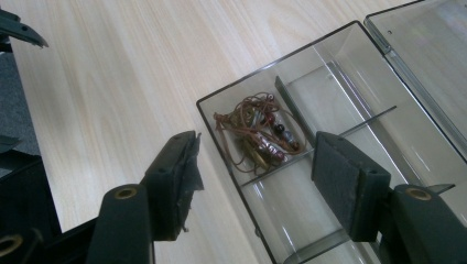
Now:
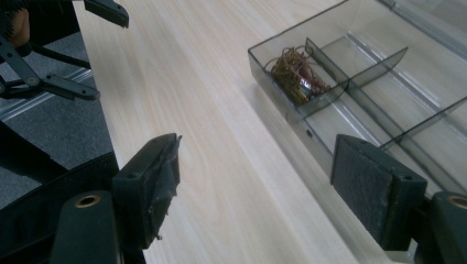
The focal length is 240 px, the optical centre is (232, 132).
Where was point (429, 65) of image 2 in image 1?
[418, 117]
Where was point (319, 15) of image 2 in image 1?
[293, 55]
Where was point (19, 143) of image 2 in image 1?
out of view
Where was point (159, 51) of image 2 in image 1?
[102, 61]
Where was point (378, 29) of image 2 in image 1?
[368, 58]
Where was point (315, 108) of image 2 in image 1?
[278, 169]
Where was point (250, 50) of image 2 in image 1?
[199, 103]
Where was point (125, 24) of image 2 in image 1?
[41, 44]
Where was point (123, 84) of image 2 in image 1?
[60, 105]
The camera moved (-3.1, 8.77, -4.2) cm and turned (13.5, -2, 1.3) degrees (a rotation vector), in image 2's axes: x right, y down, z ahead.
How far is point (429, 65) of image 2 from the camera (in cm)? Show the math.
In image 1: (418, 117)
Lens distortion: small
Corrected for the turn = (418, 117) rotated by (-13.5, 2, -1.3) degrees = (434, 170)
Disparity in y = 170 − 65 = 105 px
Pixels from centre = 170 − 132 = 38 px
Depth = (focal length × move down − pixels from centre × move ahead) / disparity = (240 × 8.77 − 38 × (-4.2)) / 105 = (2104.8 − (-159.6)) / 105 = 2264.4 / 105 = 21.6 cm
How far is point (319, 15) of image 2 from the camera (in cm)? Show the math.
In image 1: (293, 55)
Lens distortion: small
Corrected for the turn = (293, 55) rotated by (-13.5, 2, -1.3) degrees = (298, 112)
Disparity in y = 112 − 15 = 97 px
Pixels from centre = 112 − 132 = -20 px
Depth = (focal length × move down − pixels from centre × move ahead) / disparity = (240 × 8.77 − (-20) × (-4.2)) / 97 = (2104.8 − 84) / 97 = 2020.8 / 97 = 20.8 cm
